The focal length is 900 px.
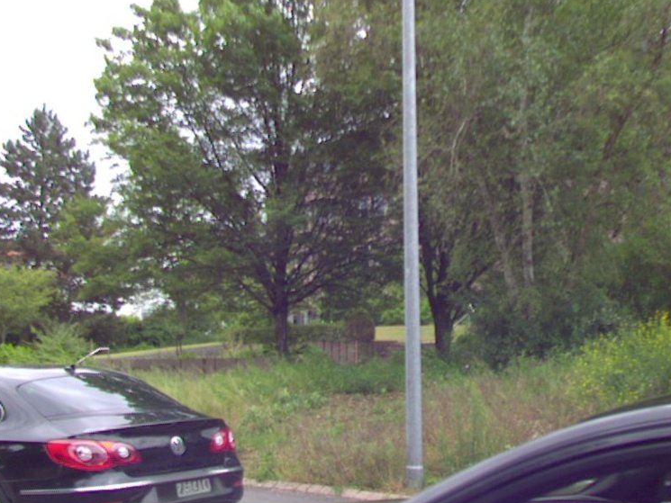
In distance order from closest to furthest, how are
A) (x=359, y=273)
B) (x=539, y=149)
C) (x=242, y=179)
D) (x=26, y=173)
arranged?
(x=539, y=149) < (x=242, y=179) < (x=359, y=273) < (x=26, y=173)

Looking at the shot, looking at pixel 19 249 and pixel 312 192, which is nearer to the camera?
pixel 312 192

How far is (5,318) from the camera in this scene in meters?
30.0

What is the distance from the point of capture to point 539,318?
41.0ft

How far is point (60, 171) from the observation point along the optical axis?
45.7 meters

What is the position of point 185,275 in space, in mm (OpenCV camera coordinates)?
(-3023, 489, 18032)

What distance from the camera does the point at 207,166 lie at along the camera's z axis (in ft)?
62.5

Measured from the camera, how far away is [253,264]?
1793cm

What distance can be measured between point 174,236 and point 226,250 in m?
1.55

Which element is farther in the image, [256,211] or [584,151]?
[256,211]

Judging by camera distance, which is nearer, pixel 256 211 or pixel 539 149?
pixel 539 149

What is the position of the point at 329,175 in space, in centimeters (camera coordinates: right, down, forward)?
(-14, -150, 1886)

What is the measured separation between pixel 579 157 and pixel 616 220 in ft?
3.35

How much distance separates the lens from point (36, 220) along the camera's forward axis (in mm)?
43647

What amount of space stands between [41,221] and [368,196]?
28479 mm

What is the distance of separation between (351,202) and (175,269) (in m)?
5.35

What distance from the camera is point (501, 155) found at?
41.1 ft

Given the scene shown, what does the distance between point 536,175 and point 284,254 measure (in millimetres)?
7369

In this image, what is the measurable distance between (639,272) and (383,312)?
10.1 metres

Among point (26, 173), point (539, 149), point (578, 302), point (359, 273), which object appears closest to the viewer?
point (539, 149)

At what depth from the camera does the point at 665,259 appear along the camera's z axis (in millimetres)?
12006

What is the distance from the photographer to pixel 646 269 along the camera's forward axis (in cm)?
1422

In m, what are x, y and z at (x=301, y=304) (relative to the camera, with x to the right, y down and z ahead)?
(-0.88, 1.35, 23.03)
